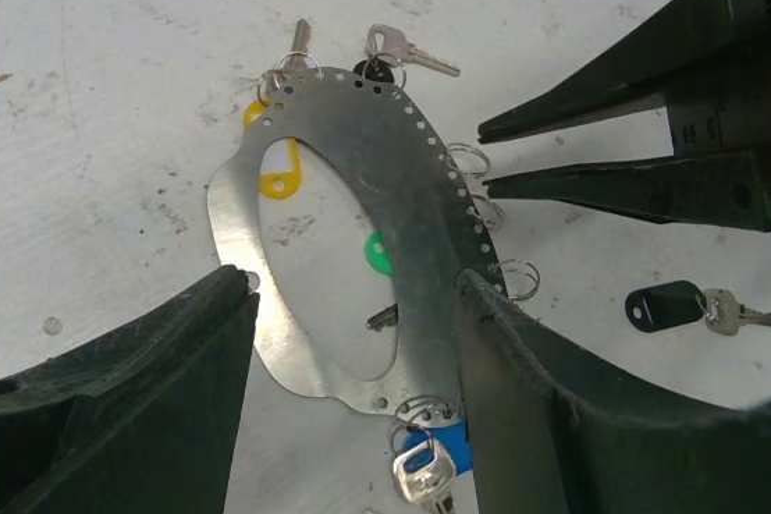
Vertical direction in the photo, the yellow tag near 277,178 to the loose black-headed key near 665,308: down.
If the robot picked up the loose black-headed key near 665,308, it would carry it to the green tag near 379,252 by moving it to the left in the frame.
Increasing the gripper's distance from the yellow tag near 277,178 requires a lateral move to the right.
